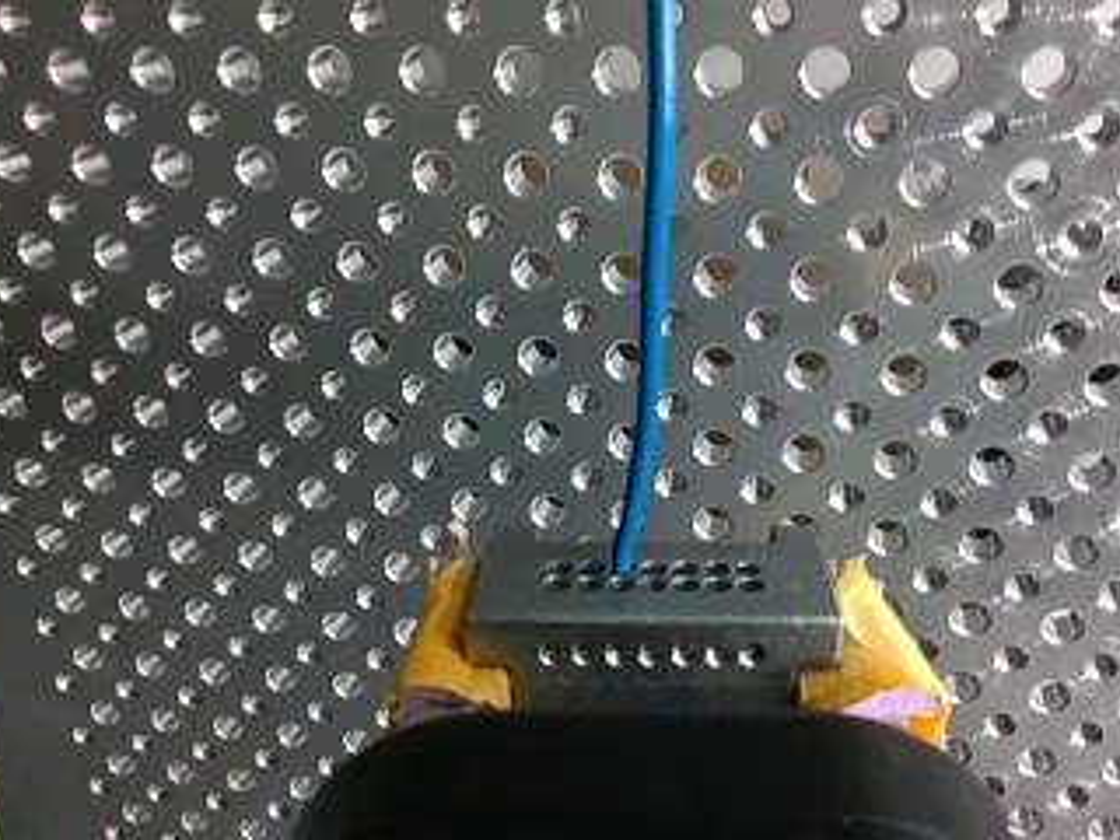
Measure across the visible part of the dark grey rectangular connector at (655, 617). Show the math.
Physical size: about 4.0 cm
Endpoints: (470, 617), (838, 617)
Apparent size = 838 - 470 = 368 px
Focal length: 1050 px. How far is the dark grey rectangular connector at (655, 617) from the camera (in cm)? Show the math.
Depth = focal length * physical size / apparent size = 1050 * 4.0 / 368 = 11.4 cm
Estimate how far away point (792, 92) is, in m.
0.203
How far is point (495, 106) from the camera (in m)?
0.214
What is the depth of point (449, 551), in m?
0.266
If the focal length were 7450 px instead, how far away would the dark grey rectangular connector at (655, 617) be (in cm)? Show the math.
Depth = focal length * physical size / apparent size = 7450 * 4.0 / 368 = 81.0 cm
